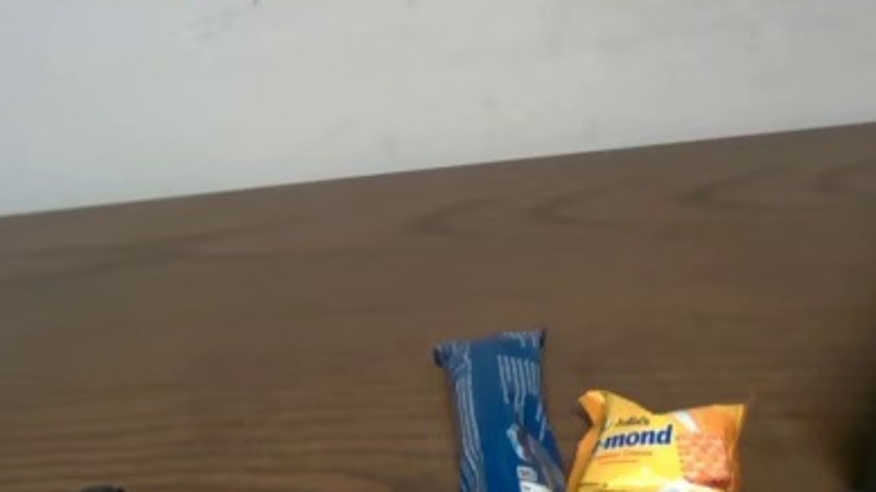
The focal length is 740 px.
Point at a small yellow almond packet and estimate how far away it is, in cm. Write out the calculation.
Pixel: (658, 468)
Endpoints: (576, 456), (738, 472)
Apparent size = sqrt((738 - 576)**2 + (472 - 456)**2) = 163 px
Physical size ~ 6.1 cm
Distance = focal length * physical size / apparent size = 740 * 6.1 / 163 = 27.7 cm
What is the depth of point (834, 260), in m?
0.430
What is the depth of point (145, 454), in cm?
35.4
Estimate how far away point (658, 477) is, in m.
0.275
